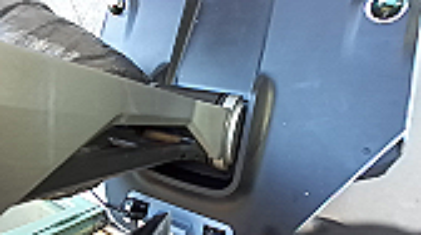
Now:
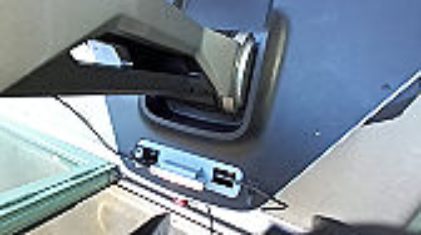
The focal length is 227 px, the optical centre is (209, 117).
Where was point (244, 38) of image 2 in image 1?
[234, 102]
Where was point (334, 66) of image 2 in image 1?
[318, 128]
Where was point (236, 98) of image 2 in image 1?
[226, 156]
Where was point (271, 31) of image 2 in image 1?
[259, 95]
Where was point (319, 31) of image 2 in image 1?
[303, 95]
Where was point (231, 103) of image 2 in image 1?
[221, 163]
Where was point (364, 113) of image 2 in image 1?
[349, 175]
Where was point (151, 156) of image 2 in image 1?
[141, 208]
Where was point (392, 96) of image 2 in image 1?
[372, 161]
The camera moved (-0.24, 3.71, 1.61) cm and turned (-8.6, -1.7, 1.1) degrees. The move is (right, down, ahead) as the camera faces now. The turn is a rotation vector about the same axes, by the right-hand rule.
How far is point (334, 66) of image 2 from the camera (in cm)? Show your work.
In image 1: (318, 128)
Lens distortion: small
Without the rotation = (318, 128) rotated by (8.6, 1.7, -1.1) degrees = (327, 92)
Shift in y = 92 - 66 = 26 px
Pixels from centre = 92 - 117 = -25 px
Depth = (focal length · move down - pixels from centre · move ahead) / shift = (227 · 3.71 - (-25) · 1.61) / 26 = (842.17 - (-40.25)) / 26 = 882.42 / 26 = 33.9 cm
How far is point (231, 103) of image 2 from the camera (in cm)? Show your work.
In image 1: (221, 163)
Lens distortion: small
Without the rotation = (221, 163) rotated by (8.6, 1.7, -1.1) degrees = (228, 128)
Shift in y = 128 - 103 = 25 px
Pixels from centre = 128 - 117 = 11 px
Depth = (focal length · move down - pixels from centre · move ahead) / shift = (227 · 3.71 - 11 · 1.61) / 25 = (842.17 - 17.71) / 25 = 824.46 / 25 = 33.0 cm
